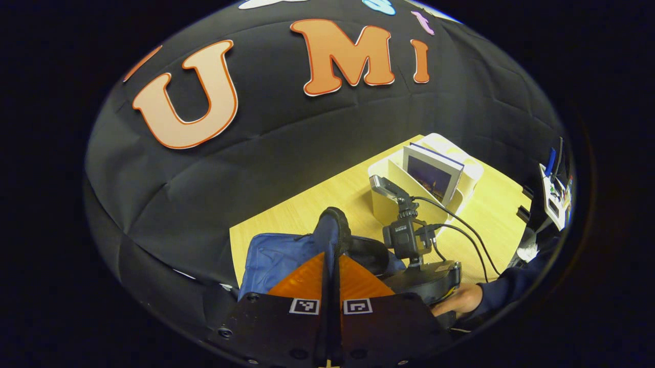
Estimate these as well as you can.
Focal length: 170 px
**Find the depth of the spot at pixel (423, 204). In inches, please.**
14.6 in

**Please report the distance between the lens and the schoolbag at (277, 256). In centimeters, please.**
36.7 cm

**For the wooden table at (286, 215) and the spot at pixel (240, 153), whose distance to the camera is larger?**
the wooden table at (286, 215)

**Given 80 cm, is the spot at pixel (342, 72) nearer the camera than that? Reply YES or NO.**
YES

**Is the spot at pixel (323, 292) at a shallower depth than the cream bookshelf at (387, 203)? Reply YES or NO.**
YES

